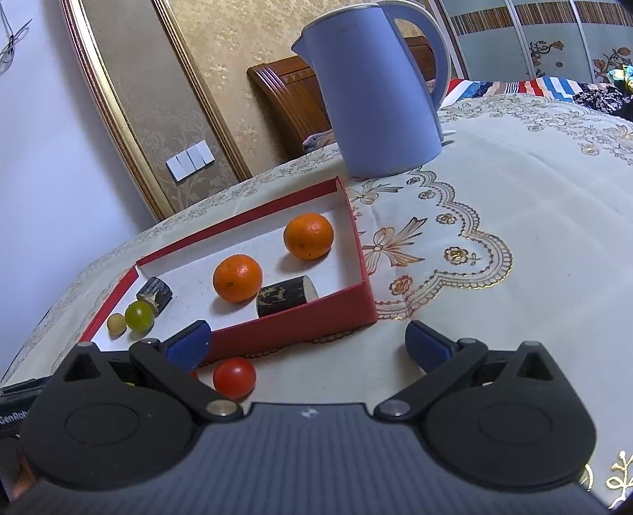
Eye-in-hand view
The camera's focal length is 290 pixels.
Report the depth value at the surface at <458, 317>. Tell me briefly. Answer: From where the picture was taken, the surface at <458, 317> is about 0.151 metres away.
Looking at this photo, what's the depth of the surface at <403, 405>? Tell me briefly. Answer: In this image, the depth of the surface at <403, 405> is roughly 0.057 metres.
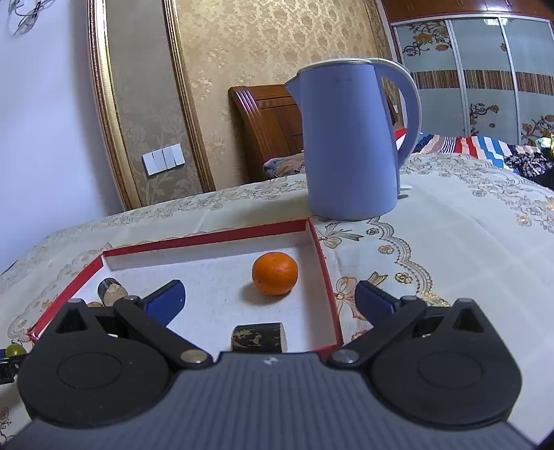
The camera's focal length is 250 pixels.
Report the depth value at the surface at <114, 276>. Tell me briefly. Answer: From where the picture was taken, the surface at <114, 276> is about 0.332 metres away.
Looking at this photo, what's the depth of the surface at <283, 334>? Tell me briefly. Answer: In this image, the depth of the surface at <283, 334> is roughly 0.169 metres.
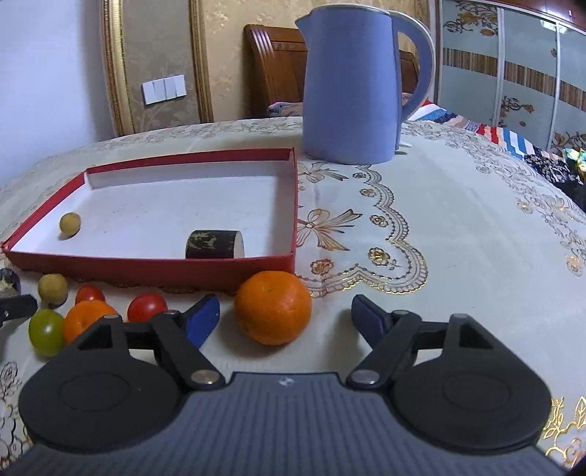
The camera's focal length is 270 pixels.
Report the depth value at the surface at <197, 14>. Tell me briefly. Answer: From where the picture was taken, the surface at <197, 14> is about 0.796 metres away.
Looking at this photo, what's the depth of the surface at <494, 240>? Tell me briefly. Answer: In this image, the depth of the surface at <494, 240> is roughly 0.213 metres.
